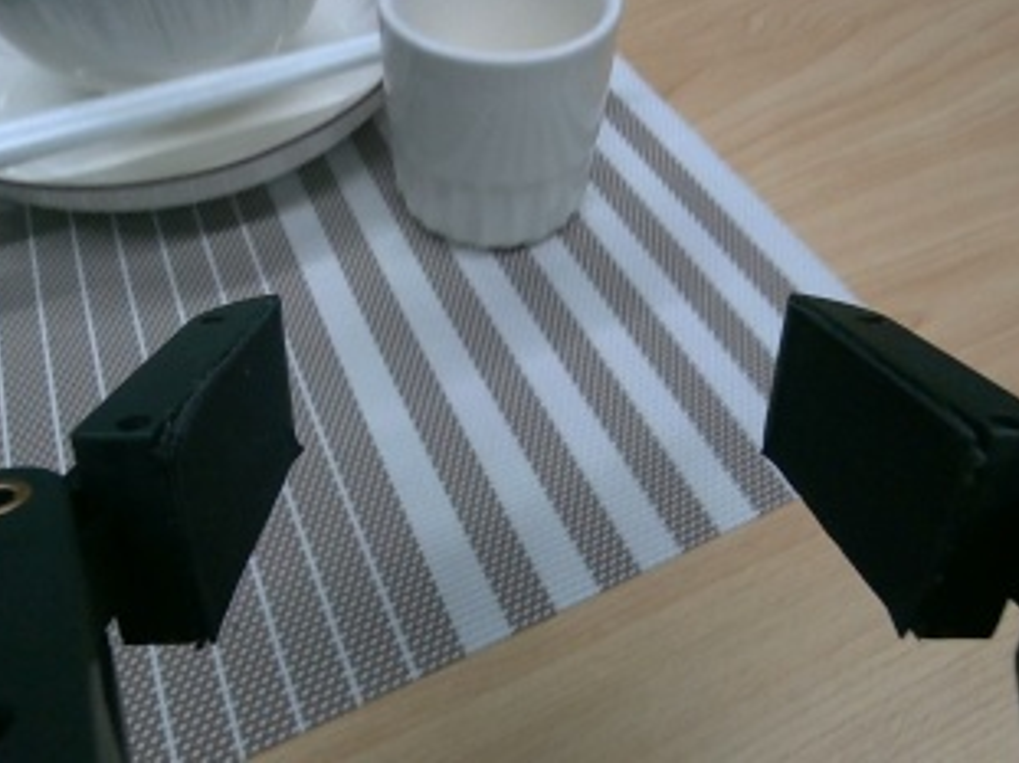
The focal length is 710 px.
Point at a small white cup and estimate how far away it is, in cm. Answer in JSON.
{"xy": [486, 148], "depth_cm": 18.8}
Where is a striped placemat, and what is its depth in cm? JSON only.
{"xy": [529, 384], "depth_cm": 19.7}
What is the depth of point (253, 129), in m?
0.239
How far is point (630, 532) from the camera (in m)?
0.174
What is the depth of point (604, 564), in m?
0.169
